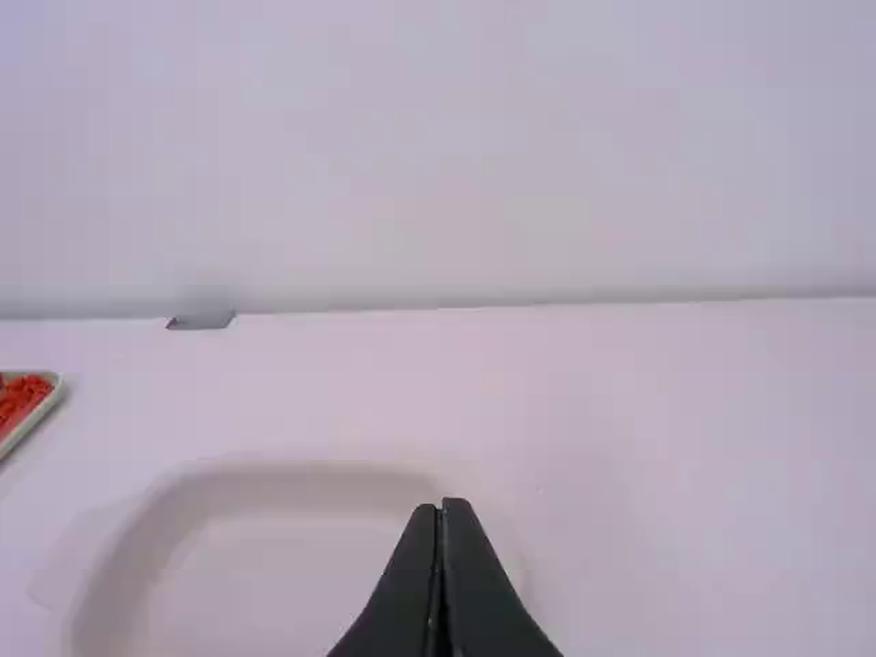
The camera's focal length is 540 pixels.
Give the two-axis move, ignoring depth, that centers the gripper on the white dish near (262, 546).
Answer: left by 4.2 inches; down by 7.1 inches
